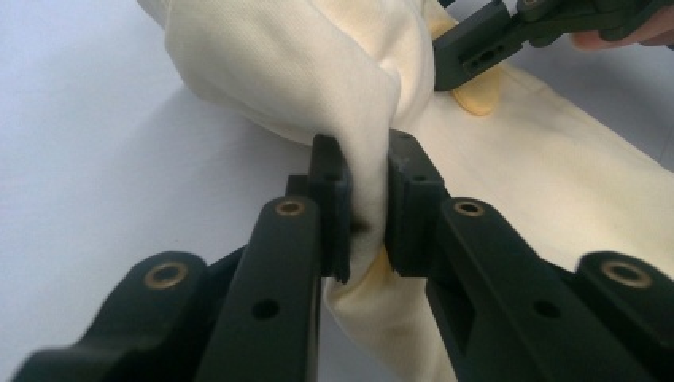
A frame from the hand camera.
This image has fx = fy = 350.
distance from camera to the spot at column 69, row 187? Write numbers in words.
Thirteen centimetres
does the spot at column 189, row 132 exceed 9.2 centimetres in distance from the camera
Yes
How far is the spot at column 480, row 164 from where the picture was taken? Write numbers in words.
Sixteen centimetres
